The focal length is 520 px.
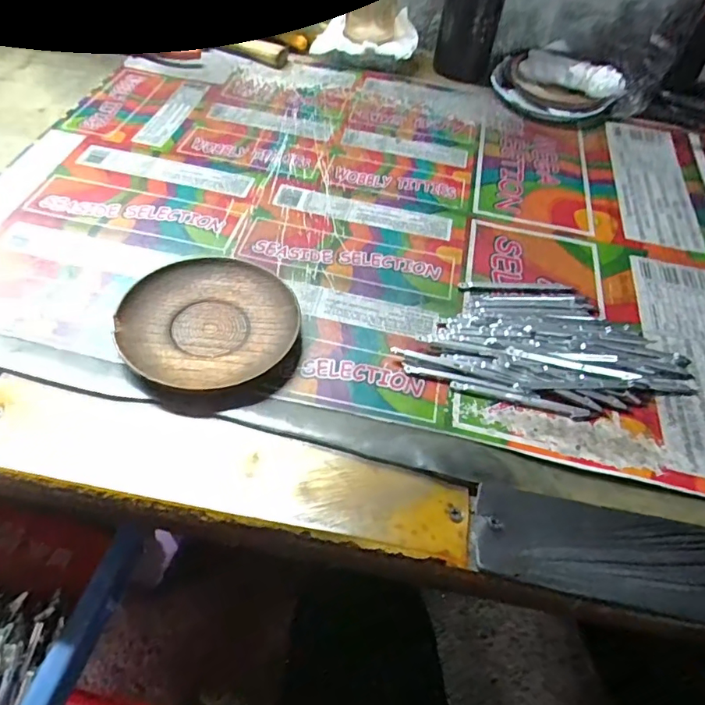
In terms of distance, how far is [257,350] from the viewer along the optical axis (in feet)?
1.12

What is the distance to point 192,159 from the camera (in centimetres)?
47.6

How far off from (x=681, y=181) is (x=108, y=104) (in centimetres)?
59.2

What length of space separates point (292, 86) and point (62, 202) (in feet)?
0.94

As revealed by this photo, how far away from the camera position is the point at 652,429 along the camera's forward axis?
0.34 m

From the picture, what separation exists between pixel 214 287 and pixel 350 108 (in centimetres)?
30.3

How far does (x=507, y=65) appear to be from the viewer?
0.62 metres

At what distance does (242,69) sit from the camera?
588 mm

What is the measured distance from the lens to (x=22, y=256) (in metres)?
0.39

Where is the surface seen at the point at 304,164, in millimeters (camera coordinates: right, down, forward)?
(-45, -177, 490)

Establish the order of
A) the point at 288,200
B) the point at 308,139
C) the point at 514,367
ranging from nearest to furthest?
the point at 514,367 < the point at 288,200 < the point at 308,139

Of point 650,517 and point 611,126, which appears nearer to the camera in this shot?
point 650,517

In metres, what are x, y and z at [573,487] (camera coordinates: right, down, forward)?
(0.130, 0.080, 0.307)

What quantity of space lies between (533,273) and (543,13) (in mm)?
386

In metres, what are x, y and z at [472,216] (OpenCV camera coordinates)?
(0.107, -0.122, 0.466)

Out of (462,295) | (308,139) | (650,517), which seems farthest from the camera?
(308,139)

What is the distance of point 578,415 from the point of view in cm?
33.9

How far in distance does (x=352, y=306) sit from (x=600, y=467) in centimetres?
19.6

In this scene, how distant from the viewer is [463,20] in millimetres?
585

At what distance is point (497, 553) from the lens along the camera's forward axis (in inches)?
10.67

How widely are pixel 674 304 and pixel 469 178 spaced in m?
0.21

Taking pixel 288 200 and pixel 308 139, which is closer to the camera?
pixel 288 200

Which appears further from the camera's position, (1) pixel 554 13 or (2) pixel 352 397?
(1) pixel 554 13
